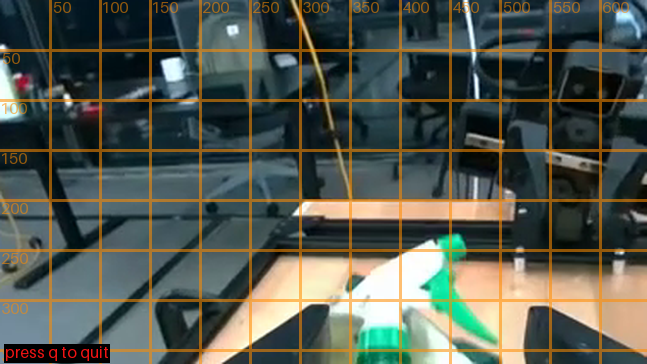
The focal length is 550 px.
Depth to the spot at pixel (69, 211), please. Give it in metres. ~2.99 m
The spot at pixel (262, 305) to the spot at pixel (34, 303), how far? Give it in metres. ~2.29 m
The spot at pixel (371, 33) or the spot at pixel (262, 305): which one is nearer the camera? The spot at pixel (262, 305)
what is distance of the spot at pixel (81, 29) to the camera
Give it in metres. ~3.88 m
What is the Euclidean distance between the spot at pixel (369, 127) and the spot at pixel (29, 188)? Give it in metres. ~2.39 m
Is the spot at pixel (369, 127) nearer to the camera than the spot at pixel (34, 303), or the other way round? The spot at pixel (34, 303)
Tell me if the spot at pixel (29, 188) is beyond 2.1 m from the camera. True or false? True
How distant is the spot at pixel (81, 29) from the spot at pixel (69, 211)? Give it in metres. ~1.47 m
